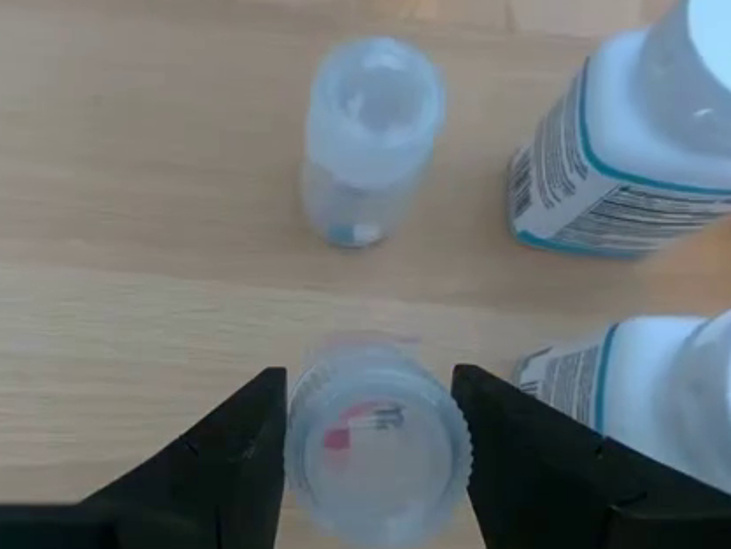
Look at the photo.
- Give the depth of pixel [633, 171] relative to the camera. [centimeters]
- 13.9 cm.
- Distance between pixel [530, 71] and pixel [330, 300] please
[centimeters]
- 11.3 cm.
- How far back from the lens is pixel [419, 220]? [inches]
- 7.5 in.
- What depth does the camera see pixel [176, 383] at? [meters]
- 0.165 m.
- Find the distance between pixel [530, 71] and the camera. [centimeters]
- 21.2 cm.
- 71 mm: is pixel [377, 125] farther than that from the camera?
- Yes.
